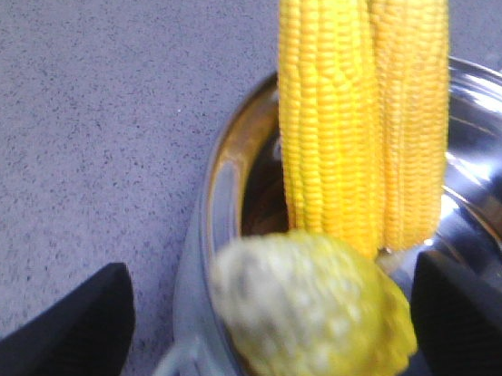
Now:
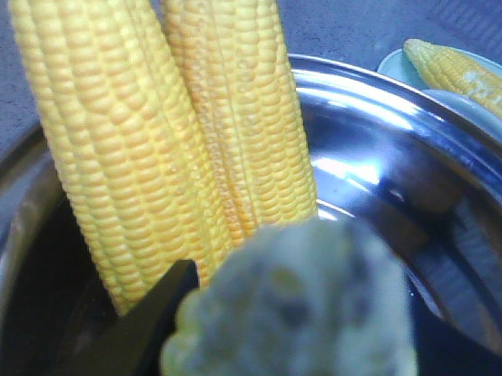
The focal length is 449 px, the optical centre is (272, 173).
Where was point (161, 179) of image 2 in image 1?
[352, 130]
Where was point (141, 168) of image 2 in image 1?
[342, 119]
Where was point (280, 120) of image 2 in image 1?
[435, 102]
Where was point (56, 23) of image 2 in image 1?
[315, 14]
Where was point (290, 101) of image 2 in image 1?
[445, 89]
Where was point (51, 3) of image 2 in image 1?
[315, 1]
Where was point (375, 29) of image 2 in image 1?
[494, 40]
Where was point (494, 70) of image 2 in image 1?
out of view
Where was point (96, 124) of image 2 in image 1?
[322, 85]
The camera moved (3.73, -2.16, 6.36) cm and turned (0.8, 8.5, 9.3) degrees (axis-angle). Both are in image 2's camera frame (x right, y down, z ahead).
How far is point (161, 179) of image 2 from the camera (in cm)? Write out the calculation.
Match in image 1: (352, 130)
Lens distortion: small
Corrected for the turn = (352, 130) rotated by (-0.8, -8.5, -9.3) degrees = (277, 130)
Disparity in x = 277 - 161 = 116 px
Pixels from centre = 277 - 272 = 5 px
Depth = (focal length × move right - pixels from centre × move ahead) / disparity = (449 × 3.73 - 5 × 6.36) / 116 = (1674.77 - 31.8) / 116 = 1642.97 / 116 = 14.2 cm
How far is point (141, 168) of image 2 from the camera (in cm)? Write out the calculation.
Match in image 1: (342, 119)
Lens distortion: small
Corrected for the turn = (342, 119) rotated by (-0.8, -8.5, -9.3) degrees = (266, 121)
Disparity in x = 266 - 141 = 125 px
Pixels from centre = 266 - 272 = -6 px
Depth = (focal length × move right - pixels from centre × move ahead) / disparity = (449 × 3.73 - (-6) × 6.36) / 125 = (1674.77 - (-38.16)) / 125 = 1712.93 / 125 = 13.7 cm
